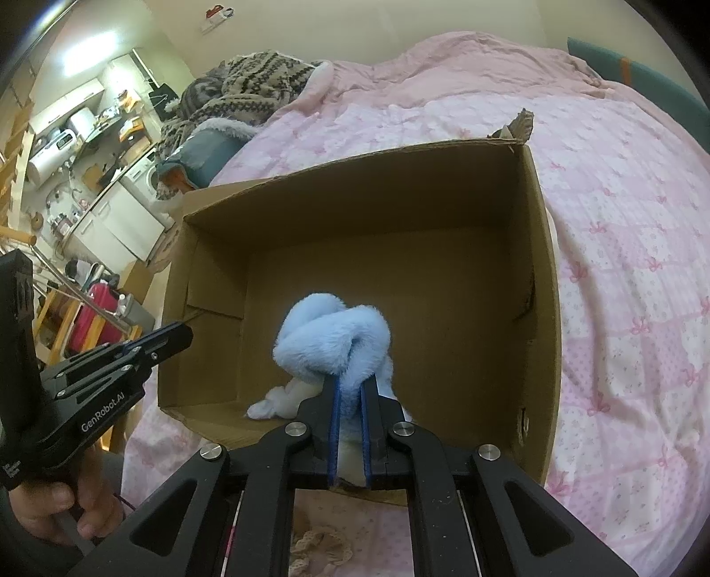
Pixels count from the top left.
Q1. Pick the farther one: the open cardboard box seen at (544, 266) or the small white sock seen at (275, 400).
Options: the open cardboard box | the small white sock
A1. the small white sock

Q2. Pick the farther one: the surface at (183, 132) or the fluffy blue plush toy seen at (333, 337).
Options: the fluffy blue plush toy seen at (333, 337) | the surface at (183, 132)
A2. the surface at (183, 132)

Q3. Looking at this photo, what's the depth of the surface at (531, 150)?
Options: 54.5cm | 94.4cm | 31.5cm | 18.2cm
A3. 31.5cm

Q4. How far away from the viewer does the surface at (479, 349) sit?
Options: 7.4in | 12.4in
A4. 7.4in

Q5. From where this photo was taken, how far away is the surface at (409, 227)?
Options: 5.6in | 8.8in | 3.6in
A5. 8.8in

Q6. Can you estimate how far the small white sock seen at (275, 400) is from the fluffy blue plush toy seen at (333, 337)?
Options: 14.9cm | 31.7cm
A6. 14.9cm

